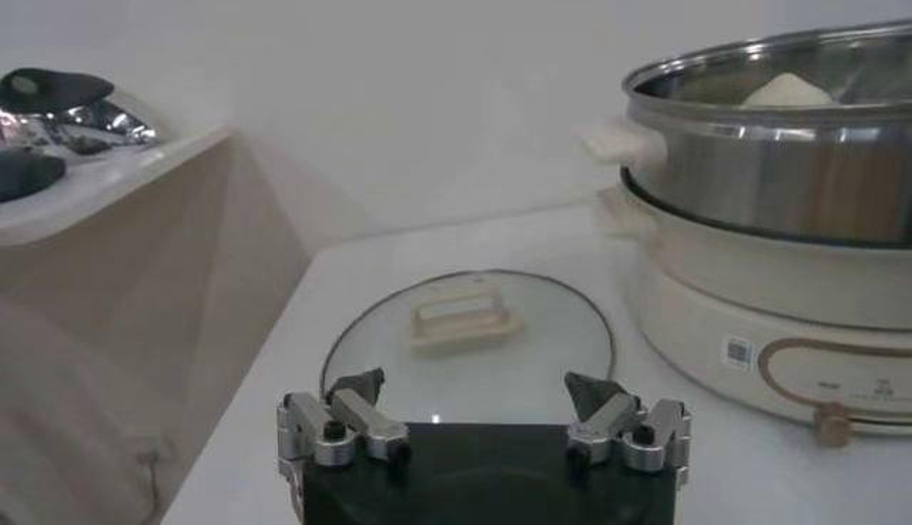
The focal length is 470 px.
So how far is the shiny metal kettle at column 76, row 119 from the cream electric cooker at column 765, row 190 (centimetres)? 71.2 cm.
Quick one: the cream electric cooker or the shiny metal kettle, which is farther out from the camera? The shiny metal kettle.
